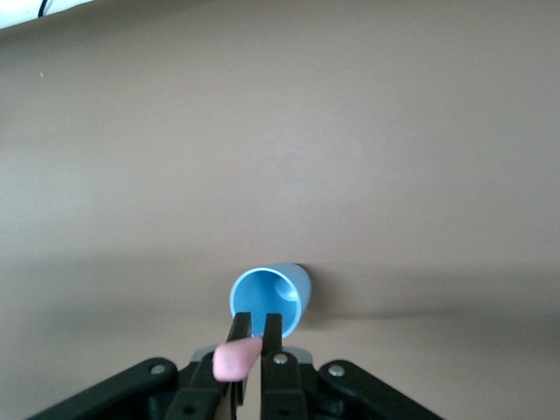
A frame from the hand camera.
The point at x=185, y=273 vs the point at x=420, y=227: how much deeper into the scene is the first?
10.0 cm.
Estimate how far from the lens the point at x=367, y=385 is.
10.2 cm.
At what distance from the camera does the point at x=492, y=321 appear?
38.6 cm.
